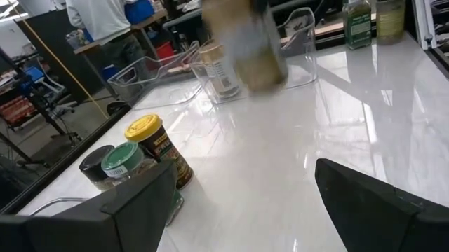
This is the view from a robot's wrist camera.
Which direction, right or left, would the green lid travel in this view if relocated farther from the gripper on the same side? left
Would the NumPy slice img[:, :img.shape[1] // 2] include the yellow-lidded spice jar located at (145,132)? yes
